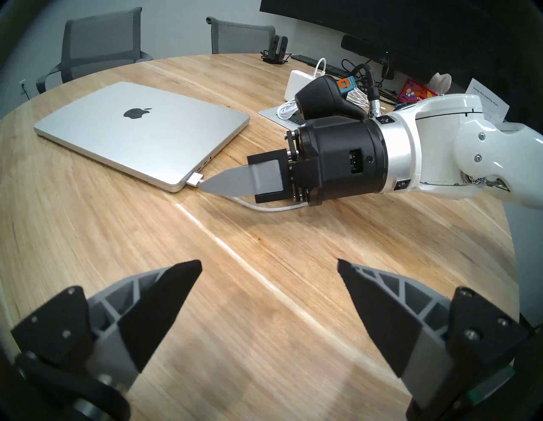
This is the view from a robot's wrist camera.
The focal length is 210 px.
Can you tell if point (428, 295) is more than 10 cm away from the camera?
No
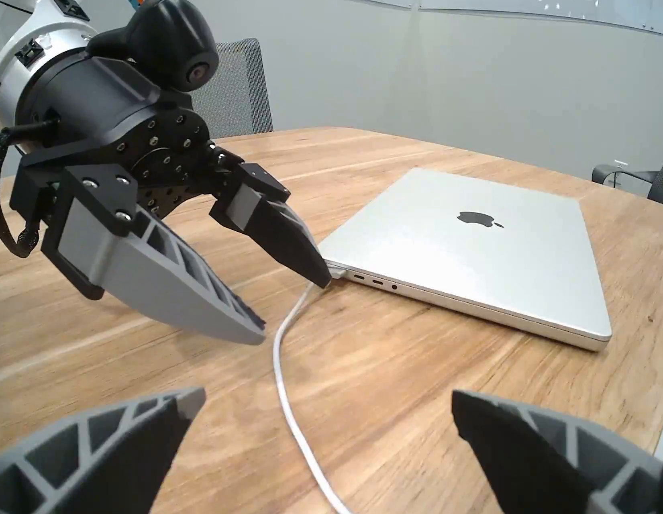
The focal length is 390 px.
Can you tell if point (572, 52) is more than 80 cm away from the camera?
Yes
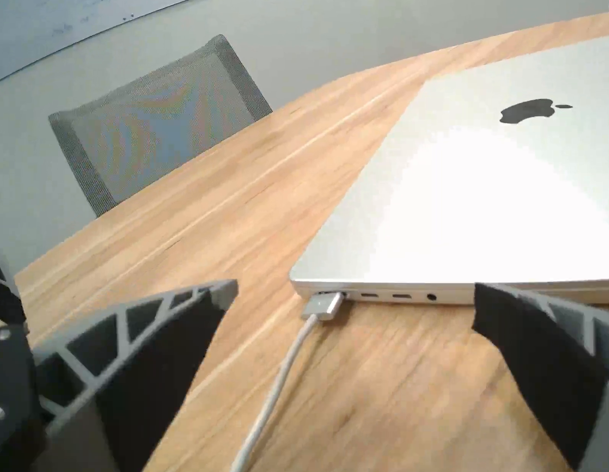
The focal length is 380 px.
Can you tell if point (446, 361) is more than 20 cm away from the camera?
No
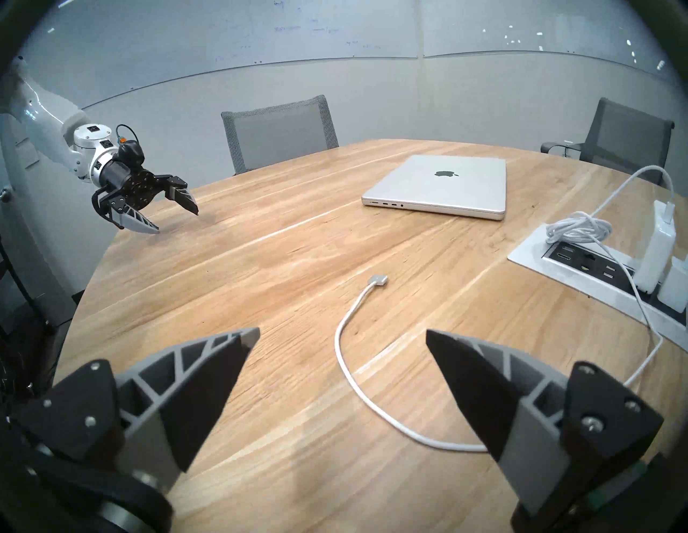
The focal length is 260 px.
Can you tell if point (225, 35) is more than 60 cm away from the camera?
Yes
